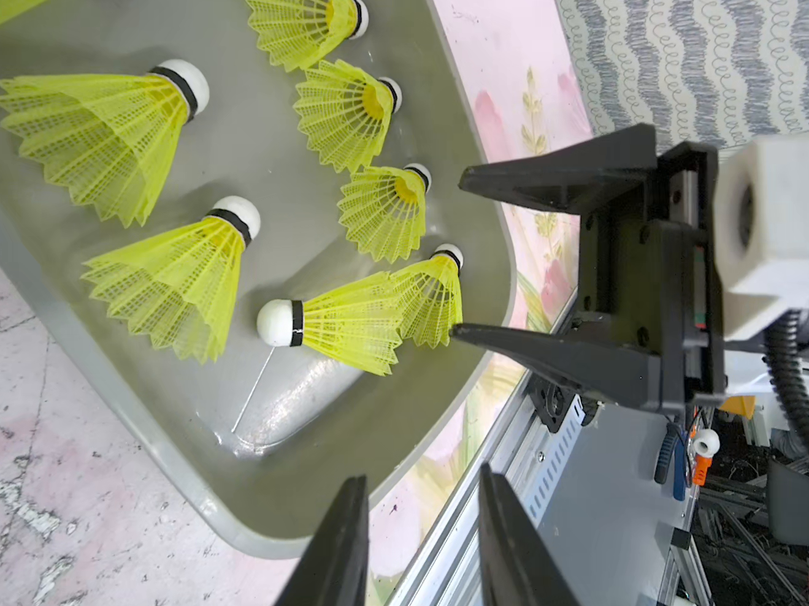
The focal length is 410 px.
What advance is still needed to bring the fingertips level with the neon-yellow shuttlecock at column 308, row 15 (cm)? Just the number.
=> 24.4
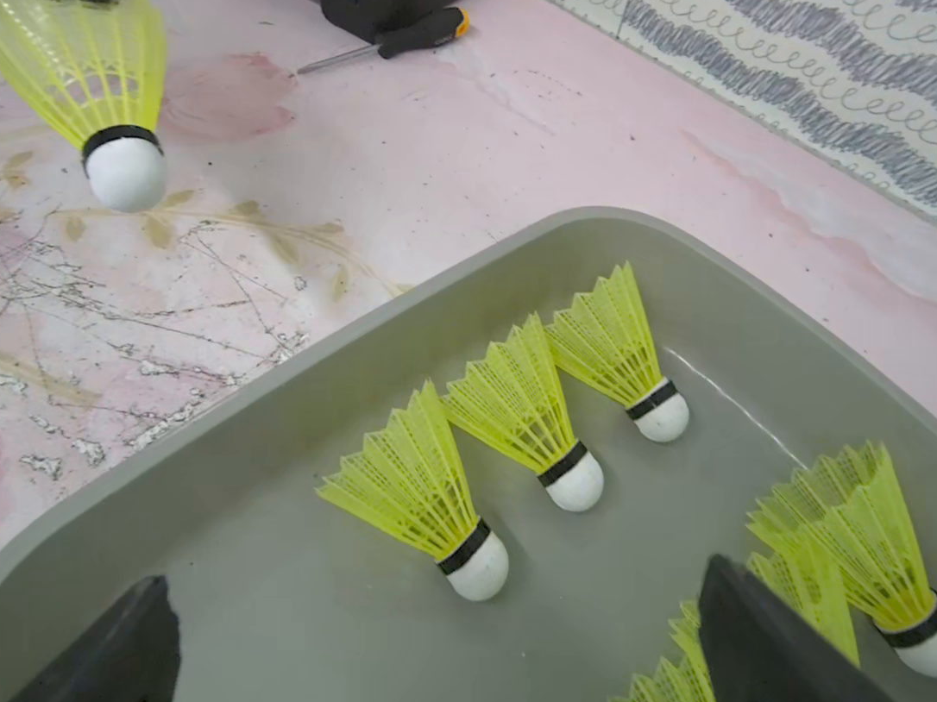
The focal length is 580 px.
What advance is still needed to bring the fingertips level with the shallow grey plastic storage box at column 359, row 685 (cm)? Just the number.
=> 6.9
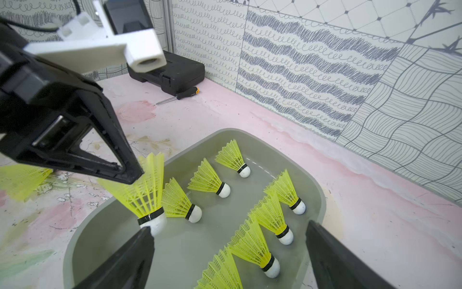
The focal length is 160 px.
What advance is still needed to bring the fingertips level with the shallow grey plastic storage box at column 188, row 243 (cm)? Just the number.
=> 10.4
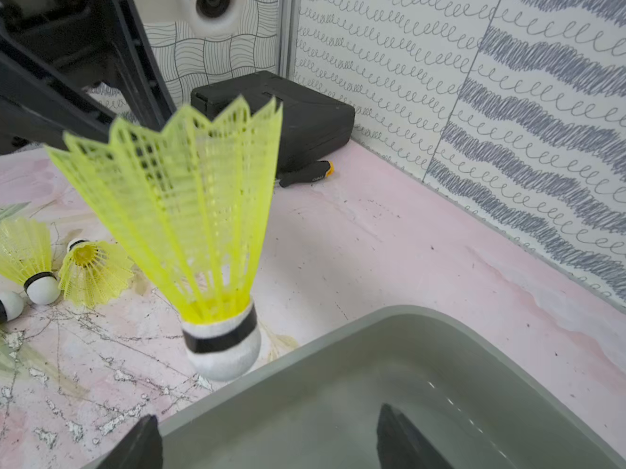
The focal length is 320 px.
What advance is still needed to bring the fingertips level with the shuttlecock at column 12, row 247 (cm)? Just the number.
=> 20.7
